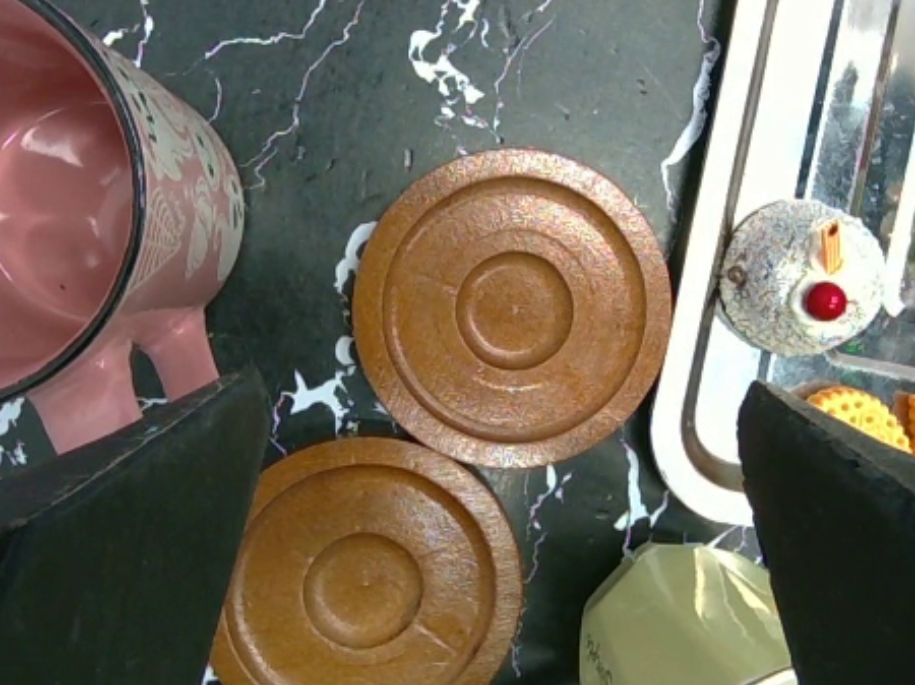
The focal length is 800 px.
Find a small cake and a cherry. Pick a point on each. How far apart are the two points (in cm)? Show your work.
Small cake: pixel (804, 263), depth ≈ 26.2 cm
Cherry: pixel (828, 299), depth ≈ 25.6 cm
Difference across the image ≈ 1.3 cm
Depth difference = 26.2 − 25.6 = 0.6 cm
Straight-line distance = √(difference across the image² + depth difference²) = √(1.3² + 0.6²) = 1.4 cm
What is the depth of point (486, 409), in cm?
27.3
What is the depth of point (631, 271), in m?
0.277
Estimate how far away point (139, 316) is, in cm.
17.1
